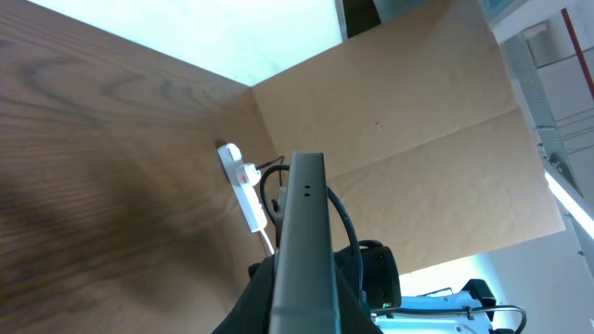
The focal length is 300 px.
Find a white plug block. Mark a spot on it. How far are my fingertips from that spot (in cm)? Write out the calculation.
Where the fingertips would meet: pixel (296, 274), depth: about 9.5 cm
White plug block: pixel (244, 175), depth: about 65.2 cm
Ahead = object depth - fingertip depth = 65.2 - 9.5 = 55.7 cm
Right of the fingertips: about -11.8 cm
Down from the fingertips: about -1.6 cm
Distance = sqrt(ahead^2 + right^2 + down^2) = sqrt(55.7^2 + (-11.8)^2 + (-1.6)^2) = 57.0 cm
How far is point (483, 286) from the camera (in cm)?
37.3
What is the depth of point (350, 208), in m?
1.059
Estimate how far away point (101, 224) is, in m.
0.338
